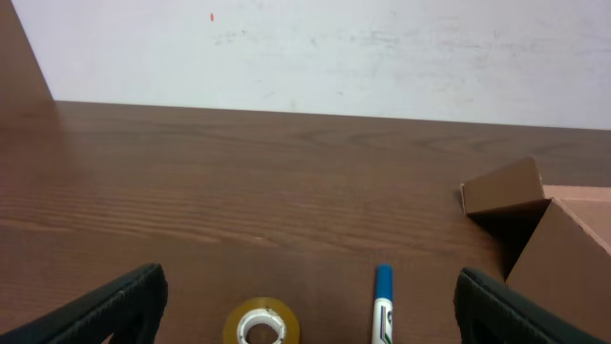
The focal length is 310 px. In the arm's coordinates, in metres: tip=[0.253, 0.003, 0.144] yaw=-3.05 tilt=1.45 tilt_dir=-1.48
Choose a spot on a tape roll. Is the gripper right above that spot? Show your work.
Tape roll: pixel (265, 311)
Spot straight below the gripper: below the image
Gap right in the image ~ -0.028 m
Gap up in the image ~ 0.080 m
Image right, in the arm's axes = (cos(yaw), sin(yaw)) = (cos(-3.05), sin(-3.05)) = (-0.996, -0.091)
Image up, in the arm's axes = (-sin(yaw), cos(yaw)) = (0.091, -0.996)
Move = gap right * image right + gap up * image up = -0.028 * (-0.996, -0.091) + 0.080 * (0.091, -0.996) = (0.035, -0.077) m
Goal = tip + move = (0.253, 0.003) + (0.035, -0.077) = (0.288, -0.074) m
Distance to move = sqrt(0.035**2 + (-0.077)**2) = 0.085 m
Lined up (within 0.02 m)? 0.085 >= 0.02, so no
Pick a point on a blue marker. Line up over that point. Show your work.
Blue marker: pixel (383, 304)
Spot straight below the gripper: below the image
Gap right in the image ~ 0.065 m
Gap up in the image ~ 0.089 m
Image right, in the arm's axes = (cos(yaw), sin(yaw)) = (cos(-3.05), sin(-3.05)) = (-0.996, -0.091)
Image up, in the arm's axes = (-sin(yaw), cos(yaw)) = (0.091, -0.996)
Move = gap right * image right + gap up * image up = 0.065 * (-0.996, -0.091) + 0.089 * (0.091, -0.996) = (-0.057, -0.095) m
Goal = tip + move = (0.253, 0.003) + (-0.057, -0.095) = (0.196, -0.092) m
Distance to move = sqrt((-0.057)**2 + (-0.095)**2) = 0.111 m
Lined up before the move (within 0.02 m)? 0.111 >= 0.02, so no
